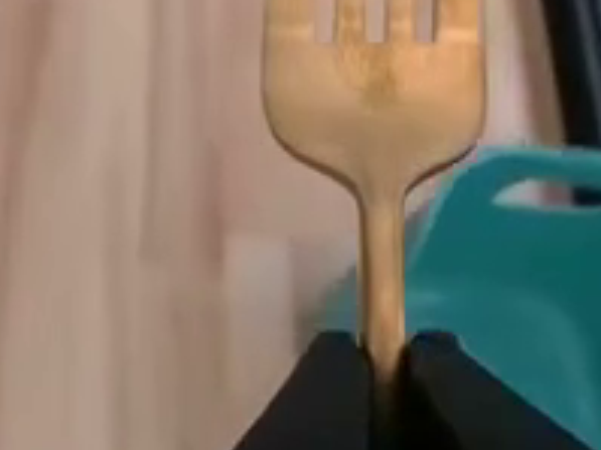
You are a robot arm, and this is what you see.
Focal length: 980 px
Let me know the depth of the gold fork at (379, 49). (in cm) 12.0 cm
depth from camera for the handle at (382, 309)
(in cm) 11.0 cm
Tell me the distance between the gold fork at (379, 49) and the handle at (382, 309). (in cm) 3.2 cm
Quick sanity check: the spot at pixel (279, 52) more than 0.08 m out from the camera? yes
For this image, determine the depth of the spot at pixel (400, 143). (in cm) 11.9 cm
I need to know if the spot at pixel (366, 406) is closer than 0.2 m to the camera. yes
